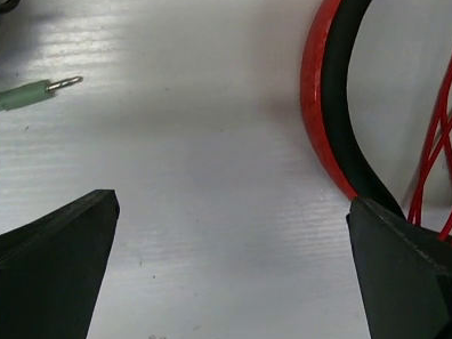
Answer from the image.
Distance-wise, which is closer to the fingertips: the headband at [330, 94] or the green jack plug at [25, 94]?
the headband
